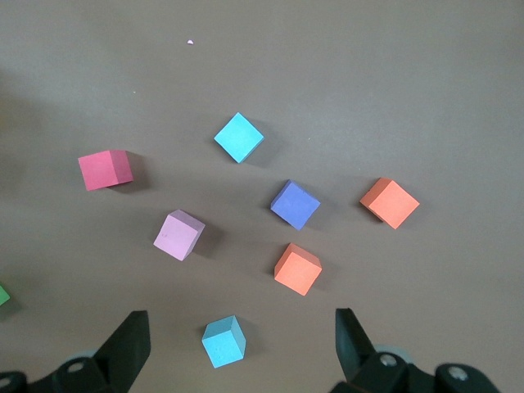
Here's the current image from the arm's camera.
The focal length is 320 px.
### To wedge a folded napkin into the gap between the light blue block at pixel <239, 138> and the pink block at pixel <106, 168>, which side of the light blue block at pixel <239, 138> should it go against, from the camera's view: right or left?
left

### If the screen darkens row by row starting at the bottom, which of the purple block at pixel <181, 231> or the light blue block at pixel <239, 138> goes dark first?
the purple block

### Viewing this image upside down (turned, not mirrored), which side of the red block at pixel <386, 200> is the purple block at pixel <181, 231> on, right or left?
right

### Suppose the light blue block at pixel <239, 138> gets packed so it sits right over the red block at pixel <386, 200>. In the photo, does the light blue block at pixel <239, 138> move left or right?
right

